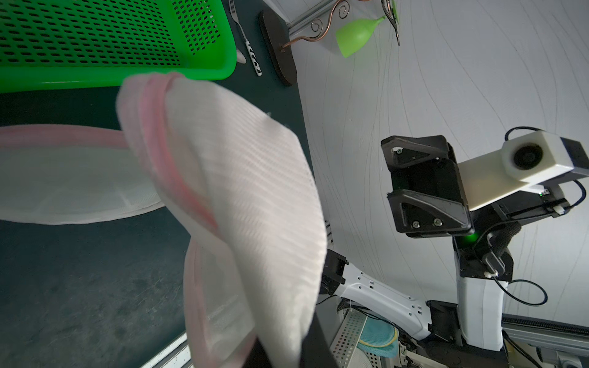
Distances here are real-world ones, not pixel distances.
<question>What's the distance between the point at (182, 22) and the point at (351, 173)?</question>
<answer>About 24.4 in apart.</answer>
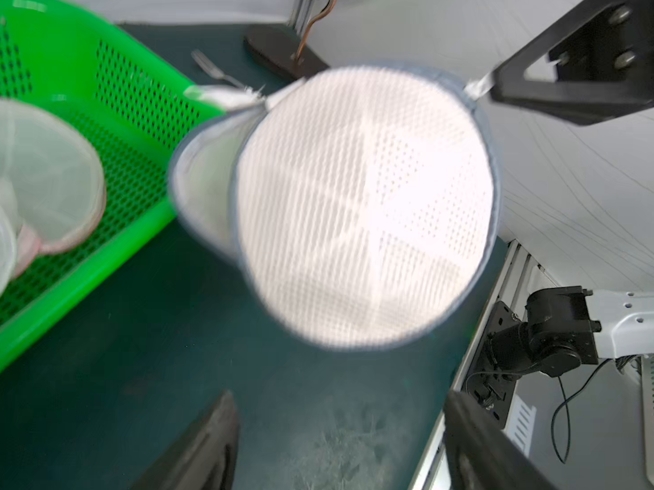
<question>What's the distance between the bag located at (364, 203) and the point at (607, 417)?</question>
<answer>About 25.6 in apart.</answer>
